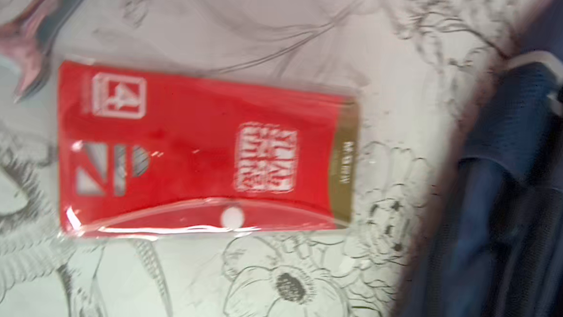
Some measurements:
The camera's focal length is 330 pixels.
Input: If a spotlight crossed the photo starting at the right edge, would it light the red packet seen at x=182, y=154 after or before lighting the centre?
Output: after
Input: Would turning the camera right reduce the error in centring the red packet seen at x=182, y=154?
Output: no
